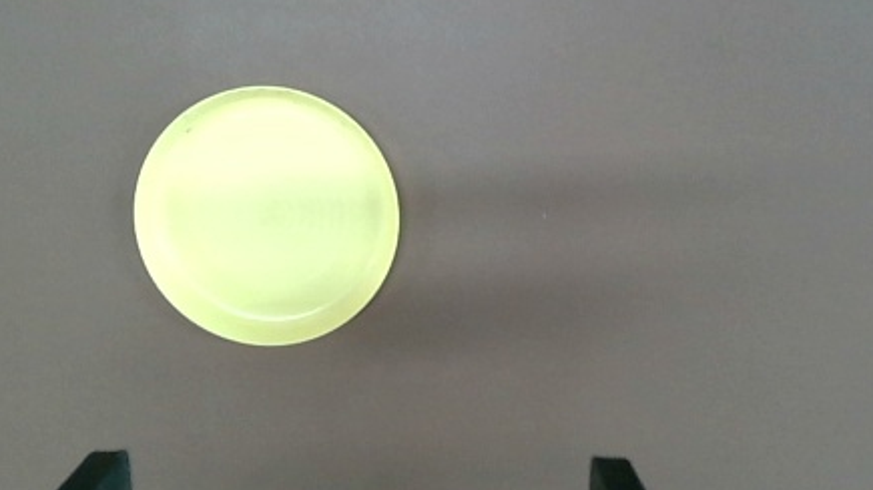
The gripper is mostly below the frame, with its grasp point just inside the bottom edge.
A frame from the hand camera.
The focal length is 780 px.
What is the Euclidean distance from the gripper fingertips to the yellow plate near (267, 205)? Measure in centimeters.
approx 40.8 centimeters
